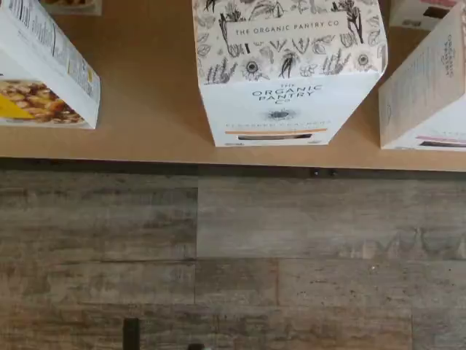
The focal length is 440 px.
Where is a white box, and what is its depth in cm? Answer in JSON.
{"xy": [287, 67], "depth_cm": 28.2}
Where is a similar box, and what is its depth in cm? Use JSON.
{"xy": [423, 98], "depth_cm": 34.8}
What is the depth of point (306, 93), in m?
0.309
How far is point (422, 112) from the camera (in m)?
0.350
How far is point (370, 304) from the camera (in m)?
0.503
